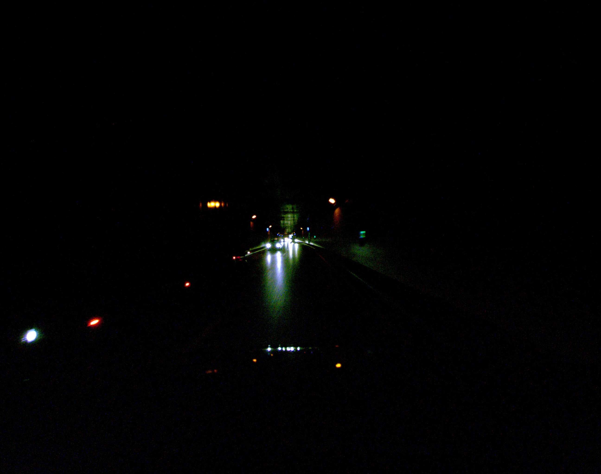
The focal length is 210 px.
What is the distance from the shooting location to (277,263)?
13618 millimetres

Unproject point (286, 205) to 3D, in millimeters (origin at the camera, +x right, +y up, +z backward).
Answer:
(-1399, 3113, -19241)

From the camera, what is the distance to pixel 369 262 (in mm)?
8668

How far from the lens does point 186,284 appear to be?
403 centimetres

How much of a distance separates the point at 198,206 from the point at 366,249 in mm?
6856

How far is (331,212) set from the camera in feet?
62.0

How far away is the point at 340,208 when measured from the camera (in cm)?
1466

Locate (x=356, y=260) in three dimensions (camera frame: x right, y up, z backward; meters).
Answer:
(2.78, -1.05, -10.72)

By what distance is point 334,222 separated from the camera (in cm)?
1757

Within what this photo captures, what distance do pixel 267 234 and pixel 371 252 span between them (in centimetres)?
3570

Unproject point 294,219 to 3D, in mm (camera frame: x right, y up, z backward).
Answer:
(-1210, 3322, -35584)

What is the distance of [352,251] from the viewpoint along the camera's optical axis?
11.6 m

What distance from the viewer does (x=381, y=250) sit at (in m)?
7.30

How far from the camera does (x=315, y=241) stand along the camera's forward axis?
3535 centimetres
